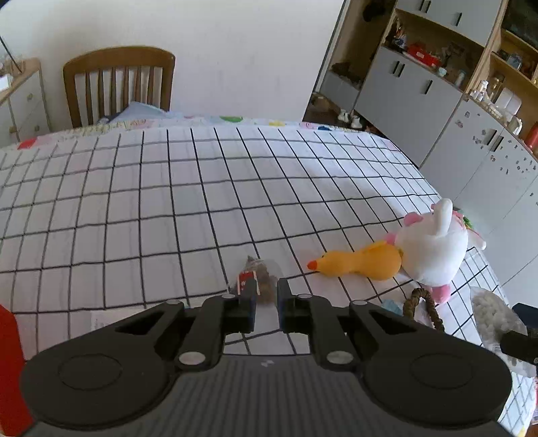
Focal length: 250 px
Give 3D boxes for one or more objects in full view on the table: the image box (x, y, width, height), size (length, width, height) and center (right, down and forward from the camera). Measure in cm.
- yellow rubber duck toy: [307, 241, 94, 40]; [10.4, 3.1, 3.6]; [9.1, 4.6, 25.0] cm

